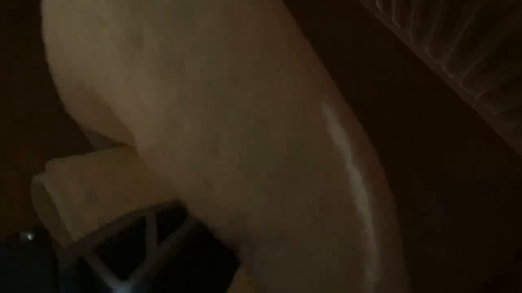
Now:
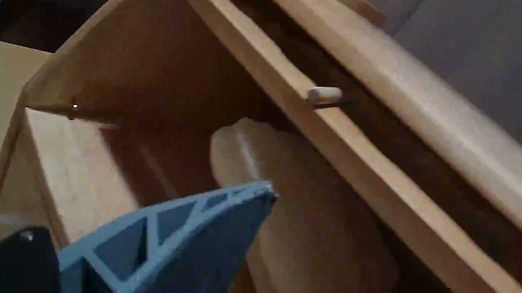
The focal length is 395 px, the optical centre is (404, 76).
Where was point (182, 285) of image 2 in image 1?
on the gripper
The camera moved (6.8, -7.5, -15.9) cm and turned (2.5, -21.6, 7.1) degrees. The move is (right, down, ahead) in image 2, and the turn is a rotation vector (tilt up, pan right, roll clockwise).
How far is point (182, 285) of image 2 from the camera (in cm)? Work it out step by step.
Match in image 1: it moves with the camera, so can't triangulate
Depth by eye ≈ 7.1 cm
